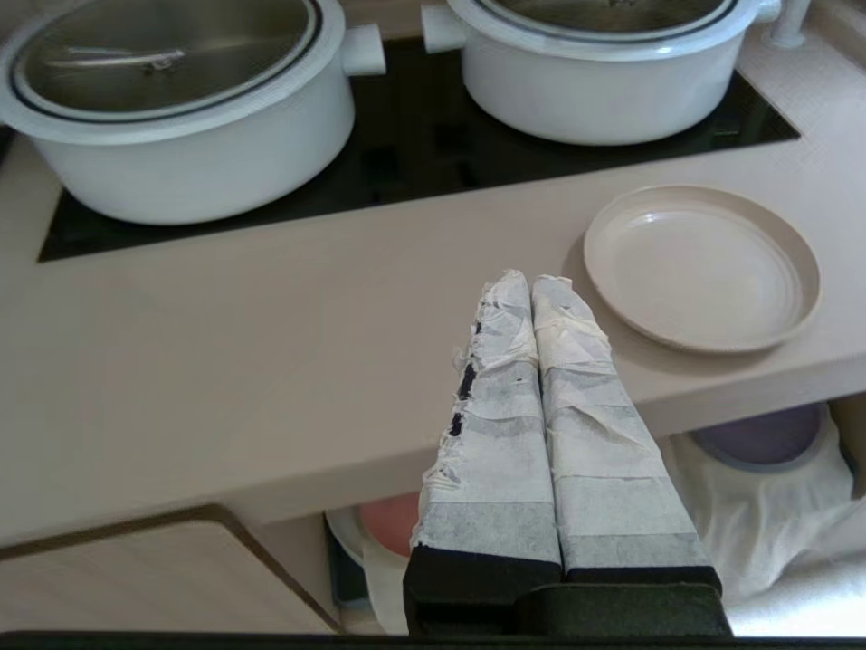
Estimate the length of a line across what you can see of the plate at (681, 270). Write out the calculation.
Real span ≈ 20.4 cm
Edge pixels: (587, 270), (818, 270)
Span in the image = 818 - 587 = 231 px
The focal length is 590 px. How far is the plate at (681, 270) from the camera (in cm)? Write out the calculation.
Depth = focal length · real span / span in the image = 590 · 20.4 / 231 = 52.1 cm
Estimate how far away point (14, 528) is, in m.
0.402
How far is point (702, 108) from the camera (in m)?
0.645
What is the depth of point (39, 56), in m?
0.559
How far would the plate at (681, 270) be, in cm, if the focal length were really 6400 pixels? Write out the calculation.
Depth = focal length · real span / span in the image = 6400 · 20.4 / 231 = 565.2 cm
